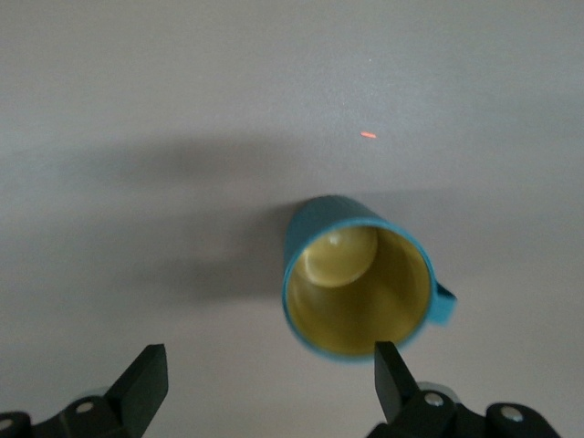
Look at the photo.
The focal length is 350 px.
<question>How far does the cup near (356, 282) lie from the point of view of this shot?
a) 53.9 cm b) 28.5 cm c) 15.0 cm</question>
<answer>b)</answer>
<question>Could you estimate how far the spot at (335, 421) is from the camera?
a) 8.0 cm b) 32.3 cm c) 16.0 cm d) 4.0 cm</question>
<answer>b)</answer>
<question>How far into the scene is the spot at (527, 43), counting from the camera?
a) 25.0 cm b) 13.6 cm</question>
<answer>a)</answer>
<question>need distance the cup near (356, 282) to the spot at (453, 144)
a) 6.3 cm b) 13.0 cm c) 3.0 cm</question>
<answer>b)</answer>
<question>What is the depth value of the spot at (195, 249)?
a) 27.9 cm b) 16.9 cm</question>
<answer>a)</answer>
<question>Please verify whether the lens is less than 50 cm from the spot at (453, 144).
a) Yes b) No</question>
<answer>a)</answer>
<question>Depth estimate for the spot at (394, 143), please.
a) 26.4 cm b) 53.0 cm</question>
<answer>a)</answer>
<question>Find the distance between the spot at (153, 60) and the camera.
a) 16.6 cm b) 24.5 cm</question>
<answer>b)</answer>
